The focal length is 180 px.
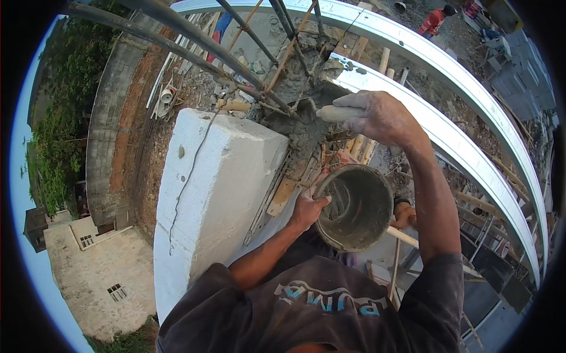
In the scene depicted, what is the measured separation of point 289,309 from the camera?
19.9 centimetres

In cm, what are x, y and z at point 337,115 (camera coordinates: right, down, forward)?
(8.9, -10.0, 30.2)

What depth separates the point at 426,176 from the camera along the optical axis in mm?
203

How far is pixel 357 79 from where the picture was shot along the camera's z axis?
31.6 cm

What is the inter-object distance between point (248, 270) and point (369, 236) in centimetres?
40.0

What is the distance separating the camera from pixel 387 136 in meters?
0.22

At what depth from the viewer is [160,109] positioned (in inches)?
149.22

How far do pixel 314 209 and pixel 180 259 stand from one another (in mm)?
310

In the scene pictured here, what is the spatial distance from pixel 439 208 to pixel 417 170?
0.231 ft

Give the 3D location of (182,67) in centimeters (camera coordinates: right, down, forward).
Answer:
(-296.4, -294.4, 388.4)

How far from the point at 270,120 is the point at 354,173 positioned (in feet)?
1.14

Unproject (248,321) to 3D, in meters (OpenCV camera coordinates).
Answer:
(-0.049, 0.189, 0.165)

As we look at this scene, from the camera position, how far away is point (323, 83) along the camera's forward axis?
1.117 ft

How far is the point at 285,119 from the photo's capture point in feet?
1.44

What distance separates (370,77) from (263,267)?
1.557ft

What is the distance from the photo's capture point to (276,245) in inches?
16.03

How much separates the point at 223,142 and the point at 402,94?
350 mm

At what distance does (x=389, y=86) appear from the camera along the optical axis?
301 millimetres
